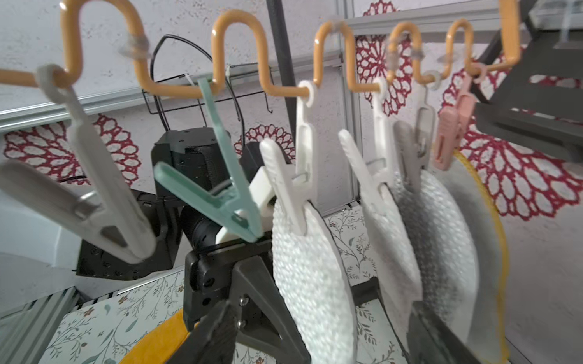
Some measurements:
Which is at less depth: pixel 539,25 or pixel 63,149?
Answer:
Depth-wise, of pixel 539,25 and pixel 63,149, the nearer is pixel 539,25.
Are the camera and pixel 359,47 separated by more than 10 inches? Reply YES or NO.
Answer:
YES
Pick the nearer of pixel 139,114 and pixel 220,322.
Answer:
In this photo, of pixel 139,114 and pixel 220,322, the one closer to the camera is pixel 220,322.
